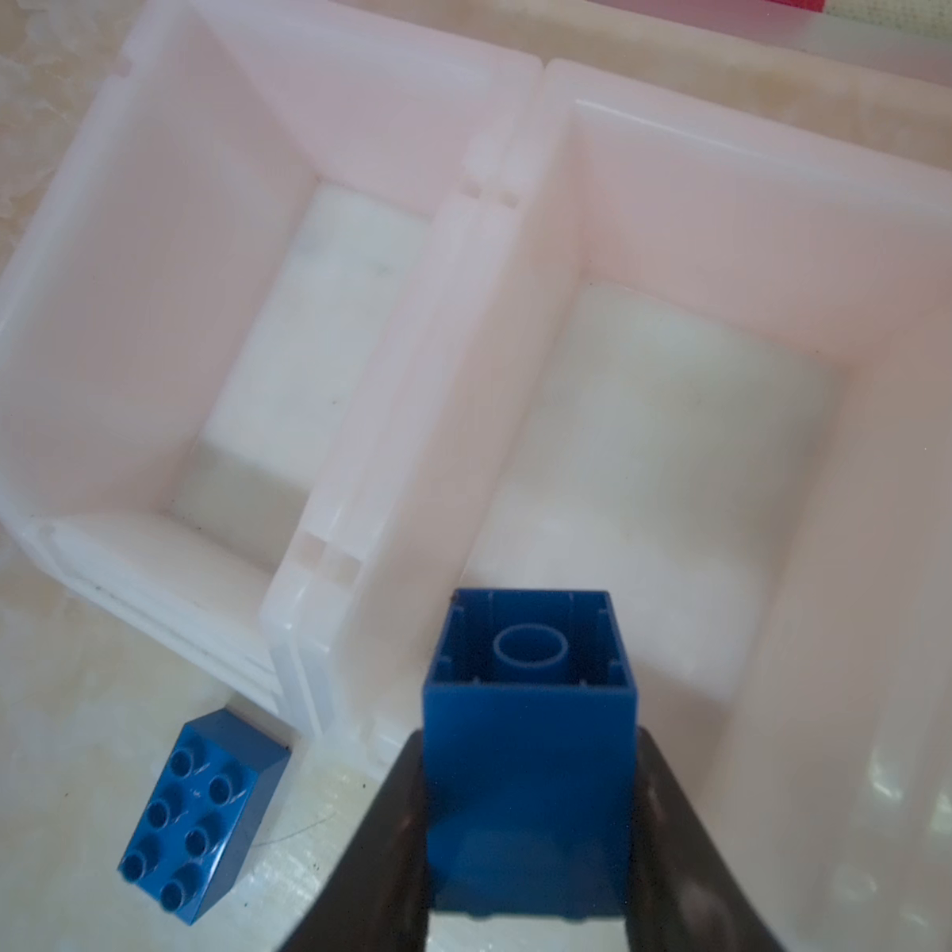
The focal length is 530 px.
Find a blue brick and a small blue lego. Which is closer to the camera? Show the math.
Blue brick: pixel (531, 699), depth: about 7.6 cm
Small blue lego: pixel (182, 861), depth: about 17.2 cm
Comparison: 7.6 < 17.2
Closer: blue brick
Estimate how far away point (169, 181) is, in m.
0.17
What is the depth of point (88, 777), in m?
0.20
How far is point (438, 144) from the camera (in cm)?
16.4
